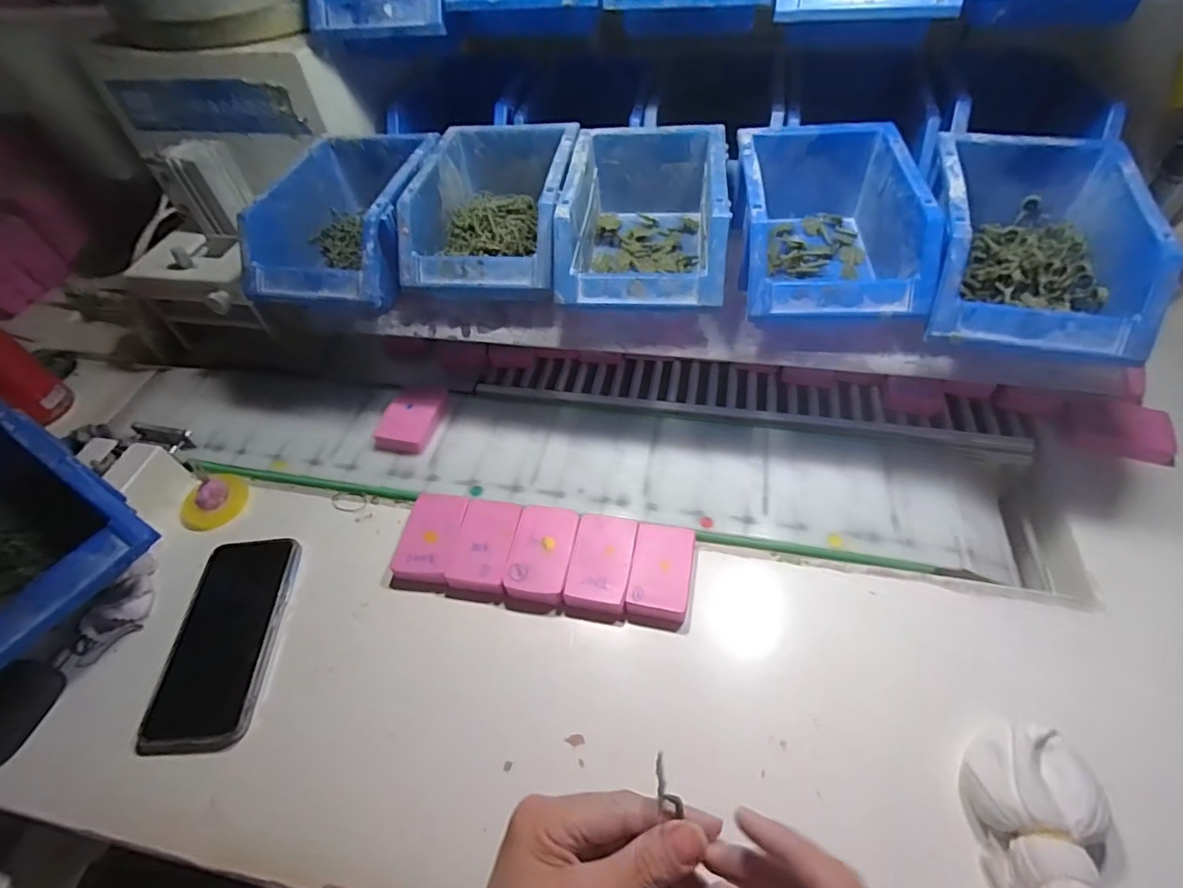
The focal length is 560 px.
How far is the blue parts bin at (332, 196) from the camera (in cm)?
48.5
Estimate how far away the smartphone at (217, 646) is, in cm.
40.4
